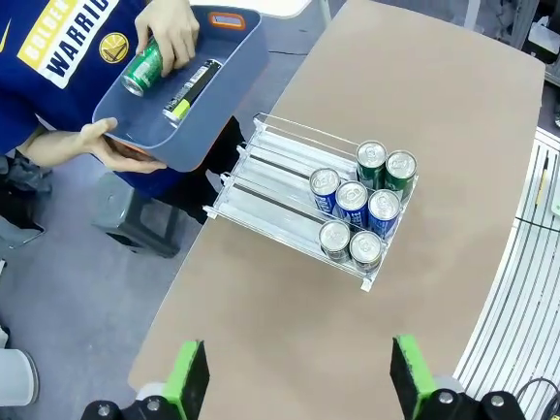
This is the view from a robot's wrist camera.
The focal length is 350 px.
To fit around the blue can located at (351, 198), the fingers should spread 5 cm.
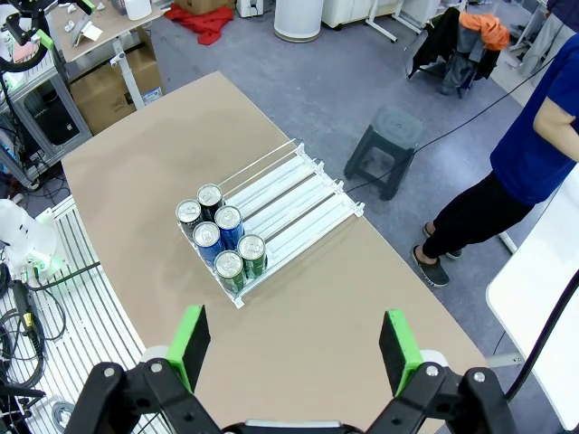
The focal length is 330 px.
To fit around the green can located at (251, 246), the fingers should spread 4 cm.
